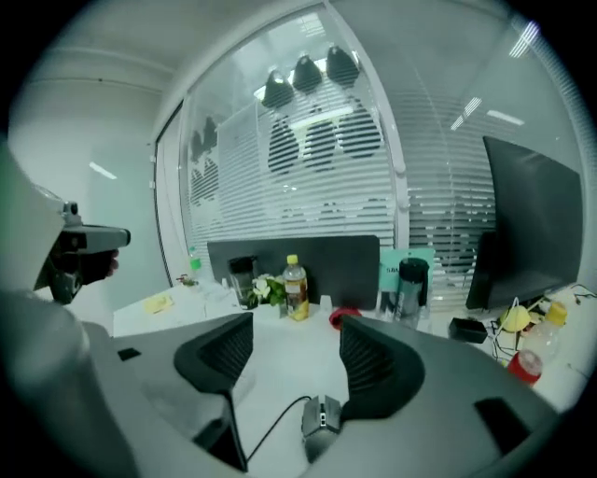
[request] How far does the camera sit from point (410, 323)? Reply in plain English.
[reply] As far as I can tell, point (410, 323) is 0.253 metres from the camera.
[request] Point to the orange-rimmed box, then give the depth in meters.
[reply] I can't tell, because I don't see any orange-rimmed box.
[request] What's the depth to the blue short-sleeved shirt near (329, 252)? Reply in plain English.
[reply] I don't see a blue short-sleeved shirt.
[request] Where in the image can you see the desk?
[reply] (279, 358)
